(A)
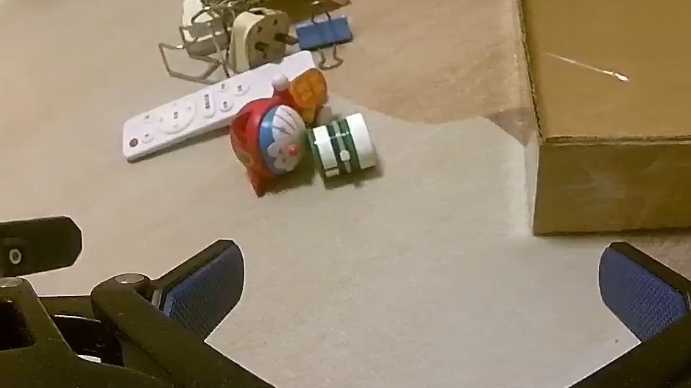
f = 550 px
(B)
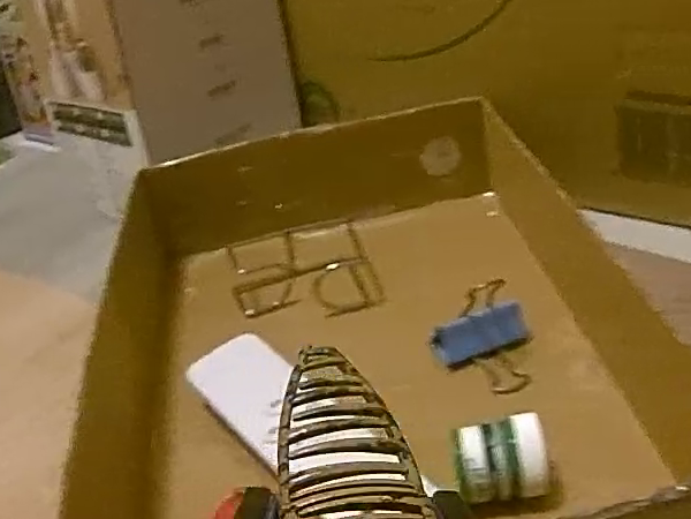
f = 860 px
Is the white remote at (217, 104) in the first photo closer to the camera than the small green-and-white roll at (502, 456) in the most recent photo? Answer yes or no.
no

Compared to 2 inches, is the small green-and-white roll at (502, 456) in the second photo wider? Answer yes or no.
no

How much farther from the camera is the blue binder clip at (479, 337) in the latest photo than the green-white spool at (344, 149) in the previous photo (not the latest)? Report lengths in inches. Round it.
4 inches

